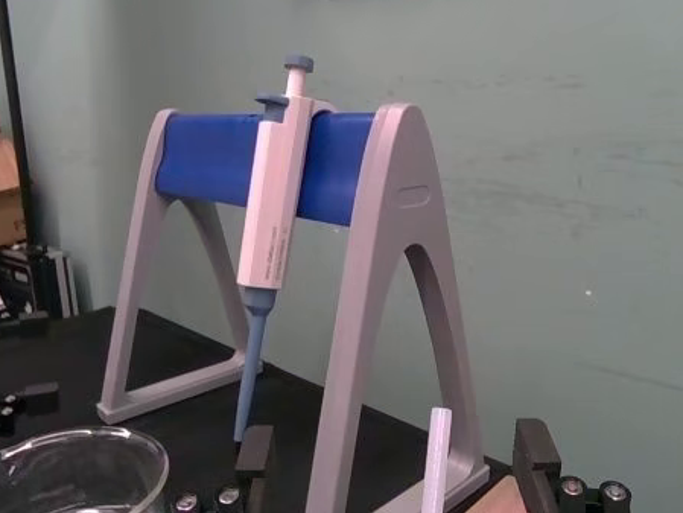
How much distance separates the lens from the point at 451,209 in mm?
779

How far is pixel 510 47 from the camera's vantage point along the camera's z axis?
0.675 meters

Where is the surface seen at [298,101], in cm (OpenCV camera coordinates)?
(-2.6, -9.5, 36.3)

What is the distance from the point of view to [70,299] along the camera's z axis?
5.399 feet

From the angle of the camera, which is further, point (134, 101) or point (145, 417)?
point (134, 101)

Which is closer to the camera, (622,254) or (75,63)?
(622,254)

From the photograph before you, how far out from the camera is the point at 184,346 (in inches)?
28.20

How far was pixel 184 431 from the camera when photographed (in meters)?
0.528

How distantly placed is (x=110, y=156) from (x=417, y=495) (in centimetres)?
123.4

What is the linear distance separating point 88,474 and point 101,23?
49.96 inches

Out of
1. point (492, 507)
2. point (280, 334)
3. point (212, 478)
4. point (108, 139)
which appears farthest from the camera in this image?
point (108, 139)

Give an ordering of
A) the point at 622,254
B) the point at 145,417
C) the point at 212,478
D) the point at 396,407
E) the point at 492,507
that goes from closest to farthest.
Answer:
the point at 492,507
the point at 212,478
the point at 145,417
the point at 622,254
the point at 396,407

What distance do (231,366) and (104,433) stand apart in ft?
1.065

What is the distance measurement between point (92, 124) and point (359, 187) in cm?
130.4

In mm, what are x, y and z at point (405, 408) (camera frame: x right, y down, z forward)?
(95, 224, 891)

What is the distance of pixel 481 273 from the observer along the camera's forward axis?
765 mm

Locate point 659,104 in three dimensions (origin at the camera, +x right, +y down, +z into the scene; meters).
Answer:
(0.317, -0.152, 0.579)

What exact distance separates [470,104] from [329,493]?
0.530 m

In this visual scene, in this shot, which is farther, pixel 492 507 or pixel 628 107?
pixel 628 107

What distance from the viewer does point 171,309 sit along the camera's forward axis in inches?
53.75

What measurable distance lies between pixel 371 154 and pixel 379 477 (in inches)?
10.09

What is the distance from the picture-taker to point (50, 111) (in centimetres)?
159.8

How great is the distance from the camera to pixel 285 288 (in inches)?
40.51
